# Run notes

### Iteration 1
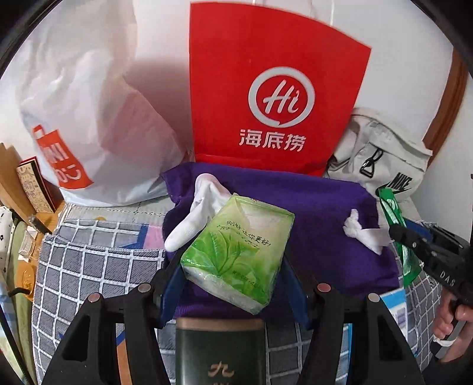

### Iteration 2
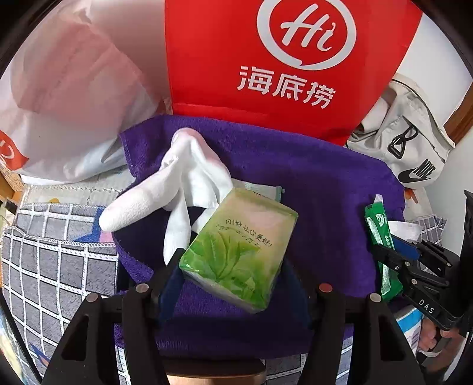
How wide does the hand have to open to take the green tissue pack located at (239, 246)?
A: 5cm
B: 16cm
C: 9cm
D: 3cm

A

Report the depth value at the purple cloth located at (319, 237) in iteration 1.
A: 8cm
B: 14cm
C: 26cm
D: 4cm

C

